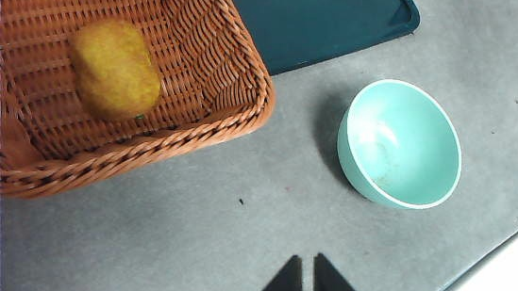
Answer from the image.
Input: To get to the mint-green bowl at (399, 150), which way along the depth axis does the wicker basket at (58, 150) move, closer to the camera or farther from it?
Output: farther
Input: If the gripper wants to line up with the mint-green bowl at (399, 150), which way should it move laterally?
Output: right
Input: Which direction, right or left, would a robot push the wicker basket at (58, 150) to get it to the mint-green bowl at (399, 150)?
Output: right
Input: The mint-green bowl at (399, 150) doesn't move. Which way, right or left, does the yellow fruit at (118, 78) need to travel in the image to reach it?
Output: right
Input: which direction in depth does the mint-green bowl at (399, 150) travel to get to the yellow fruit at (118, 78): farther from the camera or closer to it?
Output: closer
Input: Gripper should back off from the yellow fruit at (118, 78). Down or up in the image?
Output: down
